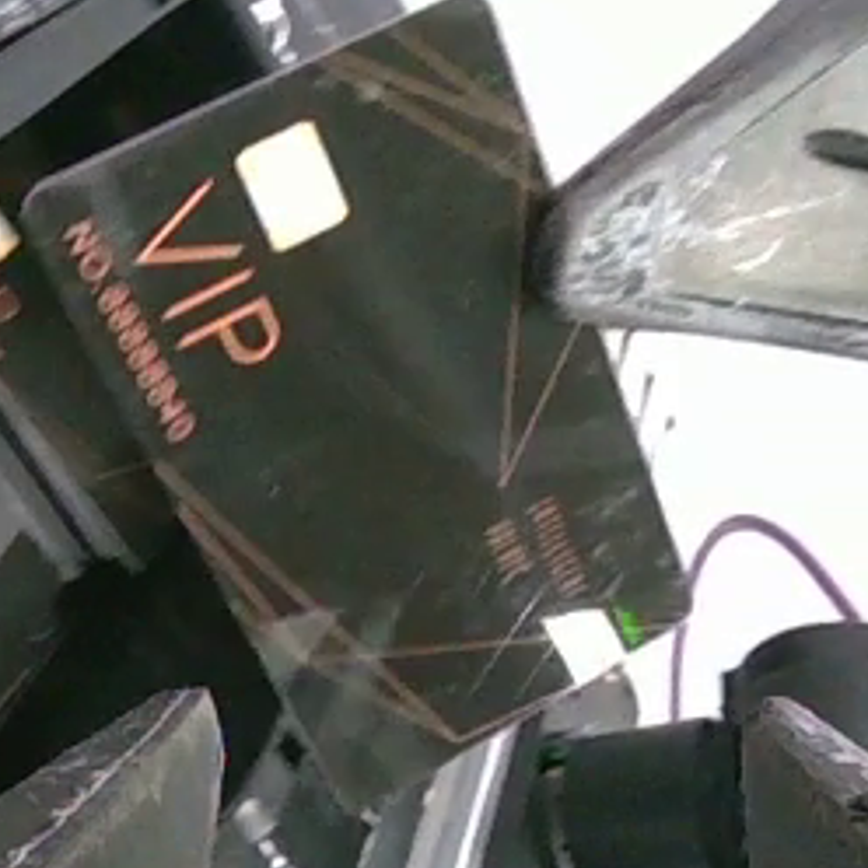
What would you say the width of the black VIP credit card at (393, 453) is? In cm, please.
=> 5.1 cm
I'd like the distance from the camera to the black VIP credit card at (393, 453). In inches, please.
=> 6.3 in
